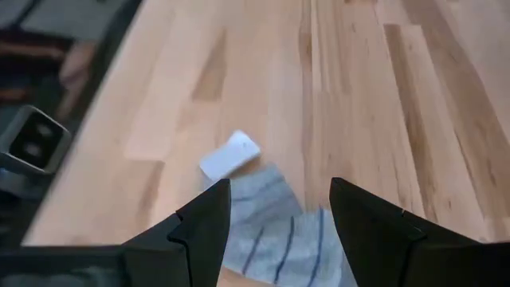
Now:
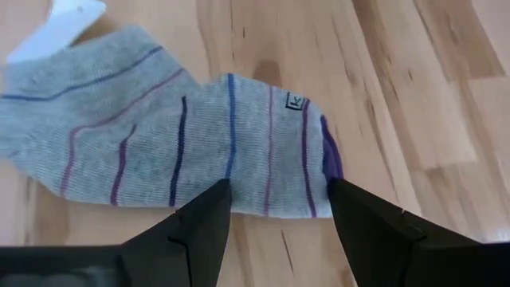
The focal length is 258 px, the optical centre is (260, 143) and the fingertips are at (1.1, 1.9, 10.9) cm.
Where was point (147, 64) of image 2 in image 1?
[274, 187]
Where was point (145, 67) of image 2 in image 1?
[272, 189]
